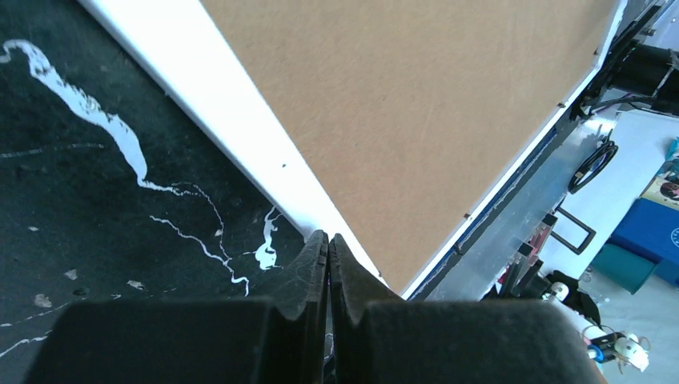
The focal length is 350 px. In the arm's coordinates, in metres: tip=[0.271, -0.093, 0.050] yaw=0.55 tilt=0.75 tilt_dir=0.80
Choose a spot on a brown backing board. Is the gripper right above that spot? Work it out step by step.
Brown backing board: pixel (413, 87)
Where the gripper would land: (311, 222)
Error right in the image ≈ 0.064 m
Error up in the image ≈ 0.045 m
Image right, in the arm's axes = (cos(yaw), sin(yaw)) = (cos(0.55), sin(0.55)) = (0.853, 0.523)
Image up, in the arm's axes = (-sin(yaw), cos(yaw)) = (-0.523, 0.853)
Move = error right * image right + error up * image up = 0.064 * (0.853, 0.523) + 0.045 * (-0.523, 0.853) = (0.031, 0.072) m
Goal = tip + move = (0.271, -0.093) + (0.031, 0.072) = (0.302, -0.021) m
Length of the move = sqrt(0.031^2 + 0.072^2) = 0.078 m
Lined up (within 0.02 m)? 0.078 >= 0.02, so no
